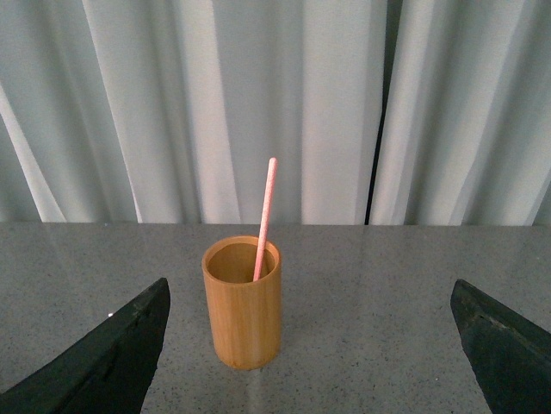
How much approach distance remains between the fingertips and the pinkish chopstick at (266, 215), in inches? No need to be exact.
9 inches

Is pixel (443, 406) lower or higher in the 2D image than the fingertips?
Lower

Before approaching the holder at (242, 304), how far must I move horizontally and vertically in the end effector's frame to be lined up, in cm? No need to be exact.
Left 4 centimeters, down 17 centimeters

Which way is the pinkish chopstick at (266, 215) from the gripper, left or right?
Left

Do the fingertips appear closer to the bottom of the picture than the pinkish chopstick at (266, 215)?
Yes

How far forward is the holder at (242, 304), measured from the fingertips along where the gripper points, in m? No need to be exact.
0.16 meters

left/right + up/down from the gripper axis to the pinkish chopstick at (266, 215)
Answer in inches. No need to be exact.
Left 1 inch, then down 5 inches

